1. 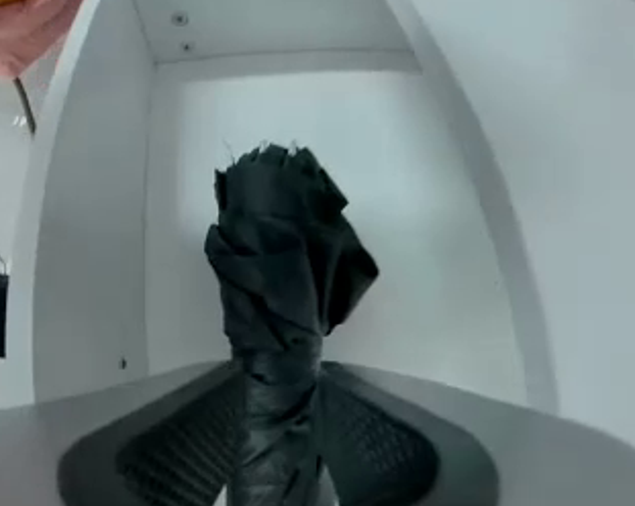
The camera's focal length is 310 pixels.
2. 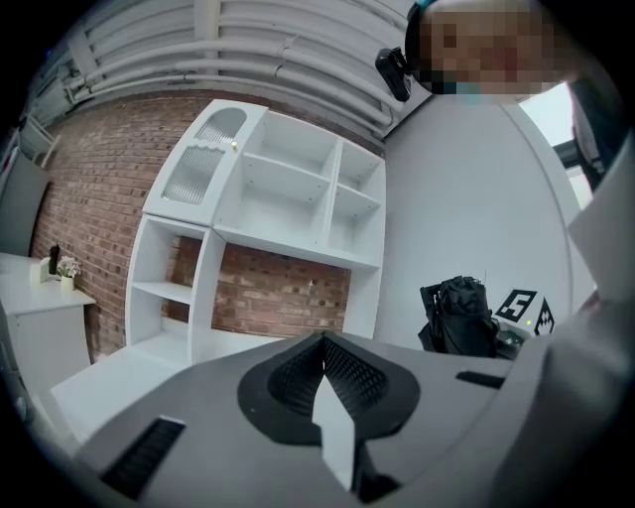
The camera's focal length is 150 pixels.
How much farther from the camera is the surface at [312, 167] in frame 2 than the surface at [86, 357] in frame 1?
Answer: 75.0 centimetres.
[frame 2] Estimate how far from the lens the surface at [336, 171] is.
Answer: 63.2 centimetres.
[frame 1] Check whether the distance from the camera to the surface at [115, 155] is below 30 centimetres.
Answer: Yes.
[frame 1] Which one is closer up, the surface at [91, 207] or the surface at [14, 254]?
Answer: The surface at [14, 254].
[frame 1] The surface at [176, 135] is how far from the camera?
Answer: 21.4 centimetres.
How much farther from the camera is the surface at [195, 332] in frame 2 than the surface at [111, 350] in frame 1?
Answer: 26.0 centimetres.
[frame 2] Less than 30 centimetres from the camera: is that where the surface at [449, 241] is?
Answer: No.
